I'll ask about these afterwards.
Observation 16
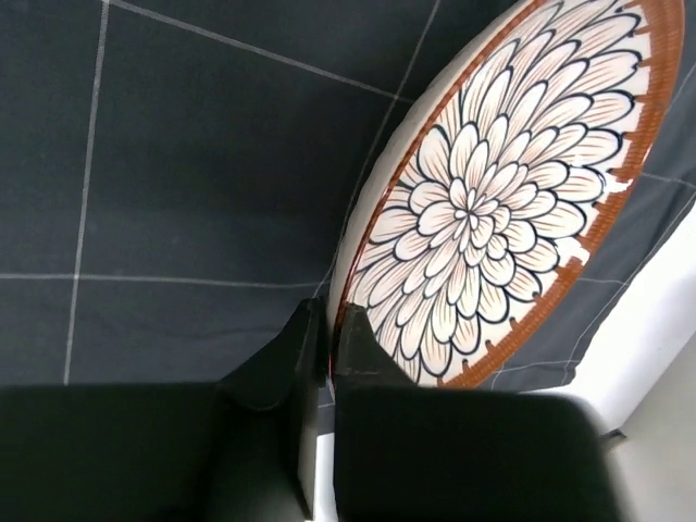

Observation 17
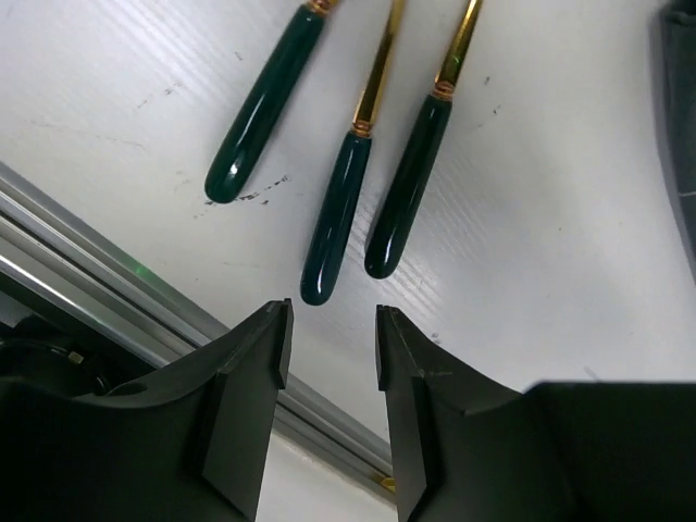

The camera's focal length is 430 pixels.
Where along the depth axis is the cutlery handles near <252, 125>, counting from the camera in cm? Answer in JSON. {"result_cm": 15.5}
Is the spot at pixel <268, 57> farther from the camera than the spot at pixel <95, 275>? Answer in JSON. {"result": false}
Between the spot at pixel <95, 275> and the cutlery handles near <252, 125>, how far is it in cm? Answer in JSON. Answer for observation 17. {"result_cm": 12.5}
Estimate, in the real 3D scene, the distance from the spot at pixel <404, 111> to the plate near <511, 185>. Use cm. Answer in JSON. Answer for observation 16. {"result_cm": 8.3}
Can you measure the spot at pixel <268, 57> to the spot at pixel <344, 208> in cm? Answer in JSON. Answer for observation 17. {"result_cm": 6.2}
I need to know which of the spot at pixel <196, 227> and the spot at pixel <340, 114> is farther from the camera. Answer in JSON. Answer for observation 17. {"result": "spot at pixel <196, 227>"}
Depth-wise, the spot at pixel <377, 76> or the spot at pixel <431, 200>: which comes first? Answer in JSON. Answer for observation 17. {"result": "spot at pixel <377, 76>"}
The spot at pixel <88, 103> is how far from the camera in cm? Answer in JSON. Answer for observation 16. {"result_cm": 12.1}
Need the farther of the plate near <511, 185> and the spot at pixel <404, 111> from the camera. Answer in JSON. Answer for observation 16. {"result": "plate near <511, 185>"}
